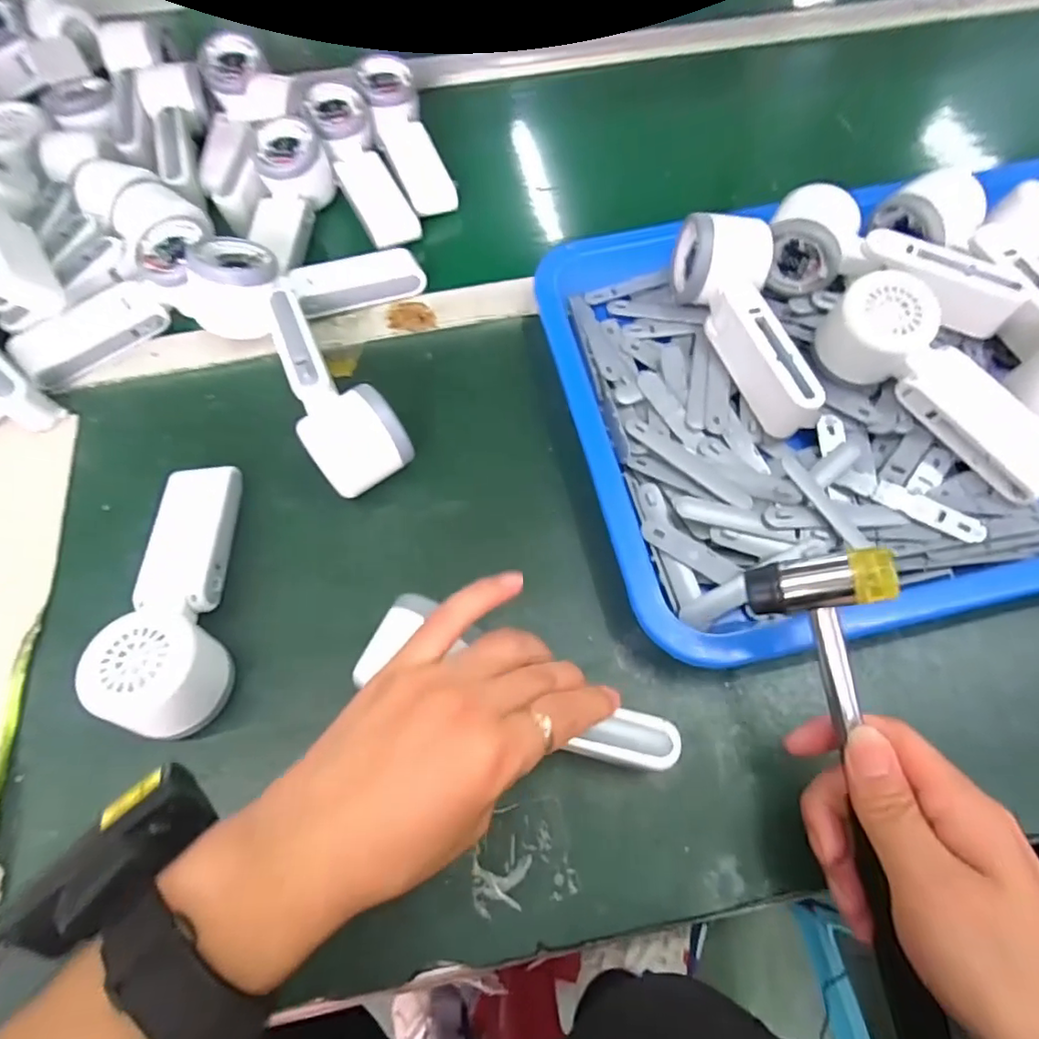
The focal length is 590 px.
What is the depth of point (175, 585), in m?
0.320
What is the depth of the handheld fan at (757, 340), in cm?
39.3
